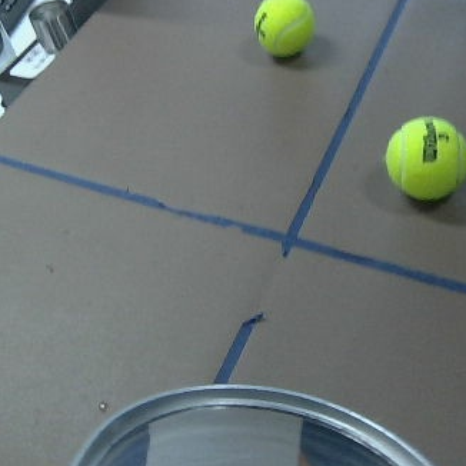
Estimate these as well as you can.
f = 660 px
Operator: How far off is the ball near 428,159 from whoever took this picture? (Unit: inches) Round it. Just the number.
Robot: 22
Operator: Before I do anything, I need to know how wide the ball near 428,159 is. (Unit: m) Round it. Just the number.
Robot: 0.07
